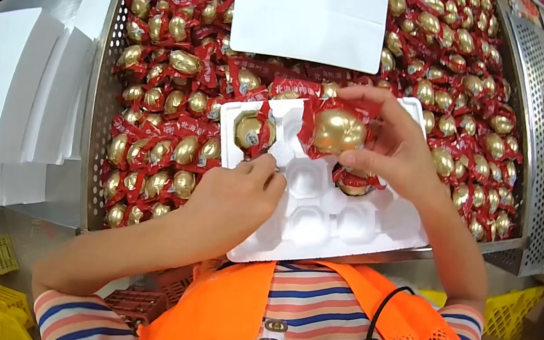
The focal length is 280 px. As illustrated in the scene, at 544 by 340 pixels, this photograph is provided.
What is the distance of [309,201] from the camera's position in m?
0.384

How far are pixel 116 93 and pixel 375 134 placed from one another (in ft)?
1.651

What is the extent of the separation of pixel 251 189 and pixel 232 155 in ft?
0.290

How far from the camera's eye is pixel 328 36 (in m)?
0.433

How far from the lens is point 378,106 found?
0.242 metres

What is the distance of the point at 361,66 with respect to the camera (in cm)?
46.4

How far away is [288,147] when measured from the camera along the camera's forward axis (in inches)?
13.46

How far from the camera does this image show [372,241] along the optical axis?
1.066 feet

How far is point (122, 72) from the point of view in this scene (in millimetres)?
514

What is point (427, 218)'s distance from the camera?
0.281m

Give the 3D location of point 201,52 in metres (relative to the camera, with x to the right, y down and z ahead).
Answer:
(-0.140, -0.237, 0.509)

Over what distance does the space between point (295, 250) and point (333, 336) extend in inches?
4.80

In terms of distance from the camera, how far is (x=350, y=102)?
24.3cm

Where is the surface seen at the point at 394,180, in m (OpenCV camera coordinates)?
(0.119, 0.010, 0.250)

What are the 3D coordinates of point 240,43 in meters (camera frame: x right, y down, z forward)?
(-0.049, -0.204, 0.409)
